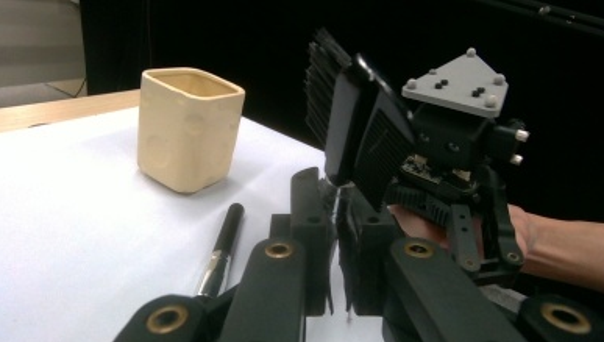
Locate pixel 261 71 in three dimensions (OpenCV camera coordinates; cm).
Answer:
(-13.9, -34.1, 116.1)

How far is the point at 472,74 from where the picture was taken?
20.0 cm

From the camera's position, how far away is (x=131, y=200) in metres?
0.321

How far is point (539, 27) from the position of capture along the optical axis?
854 mm

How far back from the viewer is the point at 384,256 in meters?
0.075

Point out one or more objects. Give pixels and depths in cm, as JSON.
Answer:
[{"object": "makeup brush", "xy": [222, 249], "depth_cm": 27.8}, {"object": "cream square cup", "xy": [189, 128], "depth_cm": 31.0}]

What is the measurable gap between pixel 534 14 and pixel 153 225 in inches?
39.25

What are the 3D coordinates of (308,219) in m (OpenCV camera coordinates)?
(0.001, 0.012, 0.081)

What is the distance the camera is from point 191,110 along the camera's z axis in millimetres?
302

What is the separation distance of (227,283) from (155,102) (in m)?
0.177

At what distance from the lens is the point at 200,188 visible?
1.173 feet

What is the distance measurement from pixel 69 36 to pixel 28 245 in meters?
1.610

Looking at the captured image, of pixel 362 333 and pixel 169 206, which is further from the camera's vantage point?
pixel 169 206

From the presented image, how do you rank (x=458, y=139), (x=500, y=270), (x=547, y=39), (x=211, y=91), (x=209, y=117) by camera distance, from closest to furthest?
(x=500, y=270), (x=458, y=139), (x=209, y=117), (x=211, y=91), (x=547, y=39)

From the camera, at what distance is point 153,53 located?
53.74 inches

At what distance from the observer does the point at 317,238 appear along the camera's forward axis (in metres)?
0.078

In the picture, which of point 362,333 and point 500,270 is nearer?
point 500,270

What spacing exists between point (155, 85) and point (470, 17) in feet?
2.927
